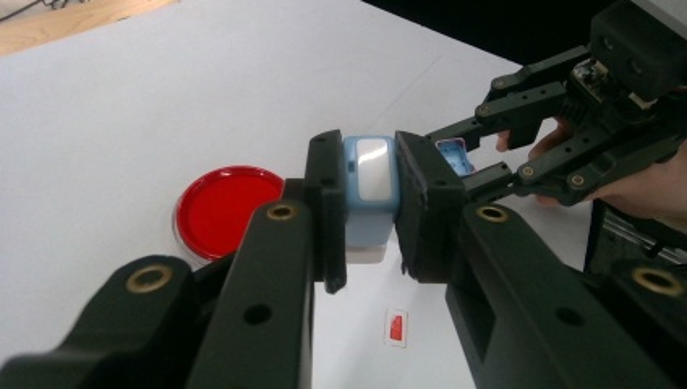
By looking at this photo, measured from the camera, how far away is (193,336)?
0.063 metres

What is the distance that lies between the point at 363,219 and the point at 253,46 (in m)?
0.338

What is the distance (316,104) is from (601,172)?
233mm

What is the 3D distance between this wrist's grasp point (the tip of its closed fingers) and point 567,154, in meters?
0.130

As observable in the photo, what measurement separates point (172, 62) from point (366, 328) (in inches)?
11.90

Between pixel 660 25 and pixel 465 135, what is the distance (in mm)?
93

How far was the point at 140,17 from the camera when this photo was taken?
1.238 feet

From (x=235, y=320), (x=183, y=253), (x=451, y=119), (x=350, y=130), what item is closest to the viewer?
(x=235, y=320)

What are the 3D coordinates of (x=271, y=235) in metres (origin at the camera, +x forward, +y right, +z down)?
(0.071, -0.015, 0.008)

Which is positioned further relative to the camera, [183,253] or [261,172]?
[261,172]

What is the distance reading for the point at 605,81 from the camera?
182 millimetres

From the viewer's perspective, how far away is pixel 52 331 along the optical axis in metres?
0.177

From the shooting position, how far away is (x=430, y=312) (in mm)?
216

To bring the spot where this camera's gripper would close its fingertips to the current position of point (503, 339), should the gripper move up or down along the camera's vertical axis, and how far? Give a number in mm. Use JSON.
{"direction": "down", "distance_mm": 29}

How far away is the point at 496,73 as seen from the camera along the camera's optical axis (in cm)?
42.4

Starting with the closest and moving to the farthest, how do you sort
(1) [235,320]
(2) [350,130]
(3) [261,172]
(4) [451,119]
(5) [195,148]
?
1. (1) [235,320]
2. (3) [261,172]
3. (5) [195,148]
4. (2) [350,130]
5. (4) [451,119]

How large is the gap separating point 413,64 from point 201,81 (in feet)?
0.768

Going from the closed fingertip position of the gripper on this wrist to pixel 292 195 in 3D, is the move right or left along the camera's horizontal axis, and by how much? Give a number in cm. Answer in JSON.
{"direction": "left", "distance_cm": 1.8}

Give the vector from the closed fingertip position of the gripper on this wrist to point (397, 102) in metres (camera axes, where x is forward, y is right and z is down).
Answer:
(0.244, 0.049, -0.087)

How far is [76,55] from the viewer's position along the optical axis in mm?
318

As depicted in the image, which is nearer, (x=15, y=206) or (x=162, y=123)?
(x=15, y=206)

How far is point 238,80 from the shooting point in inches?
13.20

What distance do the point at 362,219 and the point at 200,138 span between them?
218mm

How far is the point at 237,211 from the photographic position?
0.226 metres

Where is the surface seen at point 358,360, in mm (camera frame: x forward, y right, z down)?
(191, 8, 91)

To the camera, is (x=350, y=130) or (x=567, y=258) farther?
(x=350, y=130)

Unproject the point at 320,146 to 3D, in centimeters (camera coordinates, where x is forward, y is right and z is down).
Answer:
(10.4, -0.7, -1.4)
